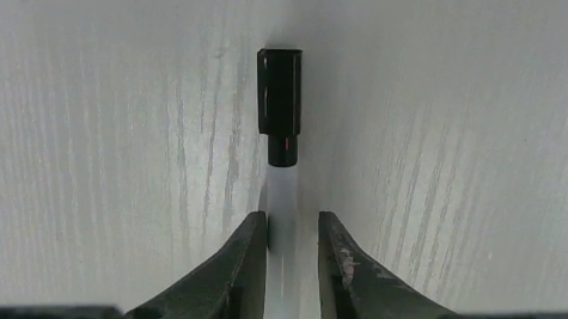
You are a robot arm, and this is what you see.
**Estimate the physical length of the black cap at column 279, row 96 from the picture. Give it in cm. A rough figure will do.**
About 3 cm, I think.

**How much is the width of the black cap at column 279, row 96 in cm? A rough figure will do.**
Somewhere near 1 cm.

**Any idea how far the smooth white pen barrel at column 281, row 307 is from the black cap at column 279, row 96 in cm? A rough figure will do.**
About 7 cm.

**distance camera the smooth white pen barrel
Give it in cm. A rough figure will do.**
14 cm.

